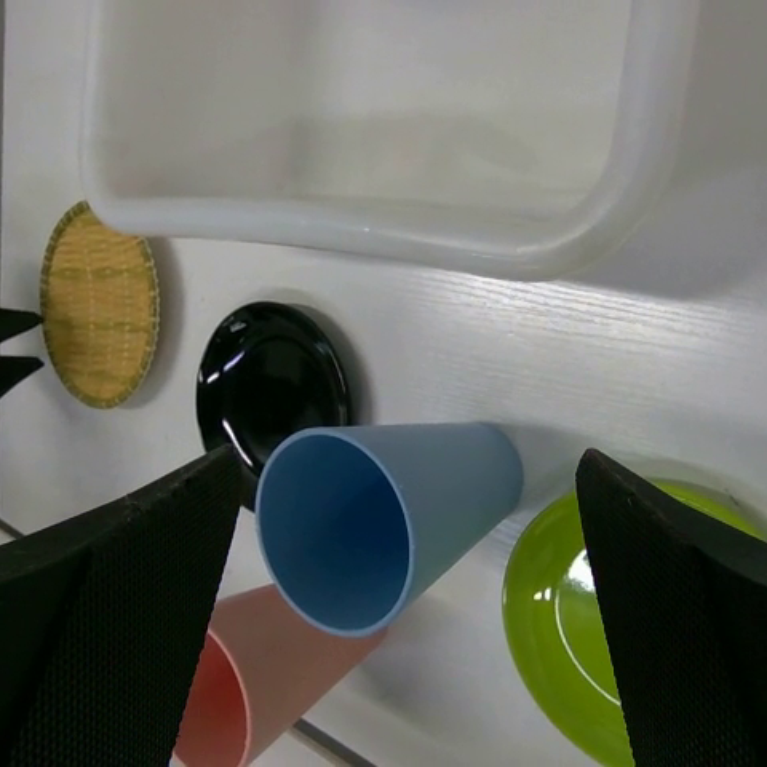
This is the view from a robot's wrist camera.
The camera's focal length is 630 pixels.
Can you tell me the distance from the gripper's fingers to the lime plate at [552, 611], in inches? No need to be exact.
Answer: 9
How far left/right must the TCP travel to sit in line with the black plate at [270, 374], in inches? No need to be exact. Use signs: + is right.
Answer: -4
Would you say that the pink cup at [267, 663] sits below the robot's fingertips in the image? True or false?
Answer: true
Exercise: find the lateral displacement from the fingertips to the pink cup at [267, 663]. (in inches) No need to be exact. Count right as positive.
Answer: -3
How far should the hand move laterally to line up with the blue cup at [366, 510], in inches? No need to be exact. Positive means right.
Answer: -1
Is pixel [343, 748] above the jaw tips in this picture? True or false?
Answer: false
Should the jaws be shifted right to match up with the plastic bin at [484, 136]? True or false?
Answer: true
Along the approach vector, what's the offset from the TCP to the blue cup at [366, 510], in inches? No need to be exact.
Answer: 3
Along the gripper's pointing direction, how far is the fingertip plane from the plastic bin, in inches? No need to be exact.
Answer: 10
